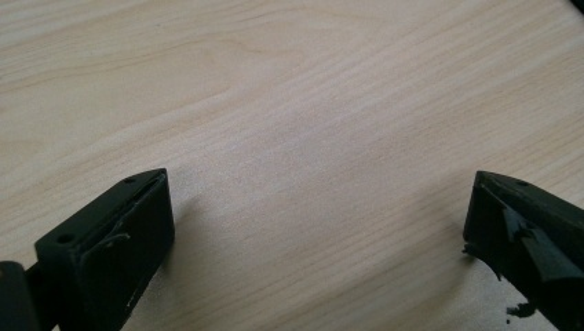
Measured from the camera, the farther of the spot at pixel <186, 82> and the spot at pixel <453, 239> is the spot at pixel <186, 82>.
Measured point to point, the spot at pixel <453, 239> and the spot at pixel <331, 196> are 4 centimetres apart.
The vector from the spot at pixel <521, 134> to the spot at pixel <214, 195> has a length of 12 centimetres.
